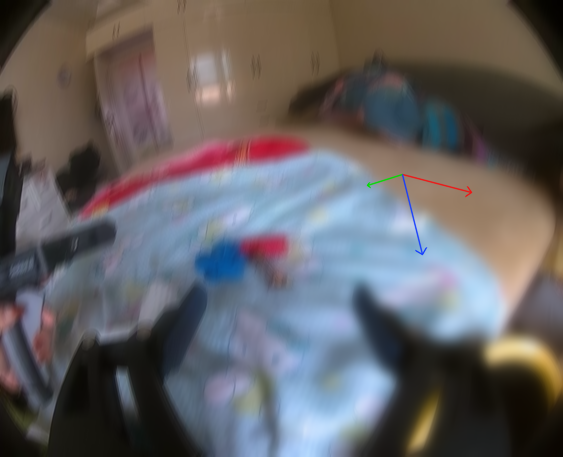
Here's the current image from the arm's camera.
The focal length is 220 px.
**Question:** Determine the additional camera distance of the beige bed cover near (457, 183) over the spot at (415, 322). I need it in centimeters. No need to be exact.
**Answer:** 29 cm

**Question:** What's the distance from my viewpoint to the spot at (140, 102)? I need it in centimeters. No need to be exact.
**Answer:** 242 cm

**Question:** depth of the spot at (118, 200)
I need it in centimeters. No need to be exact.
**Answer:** 55 cm

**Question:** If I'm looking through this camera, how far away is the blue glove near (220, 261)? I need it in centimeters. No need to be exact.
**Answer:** 26 cm

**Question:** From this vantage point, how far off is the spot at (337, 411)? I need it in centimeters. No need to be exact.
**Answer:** 13 cm

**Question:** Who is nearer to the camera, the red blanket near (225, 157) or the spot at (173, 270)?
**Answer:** The spot at (173, 270)

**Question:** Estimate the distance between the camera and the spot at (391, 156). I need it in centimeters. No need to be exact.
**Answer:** 70 cm

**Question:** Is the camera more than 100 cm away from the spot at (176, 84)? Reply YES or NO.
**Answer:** YES

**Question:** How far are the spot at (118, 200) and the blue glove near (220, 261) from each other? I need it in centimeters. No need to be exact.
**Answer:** 55 cm

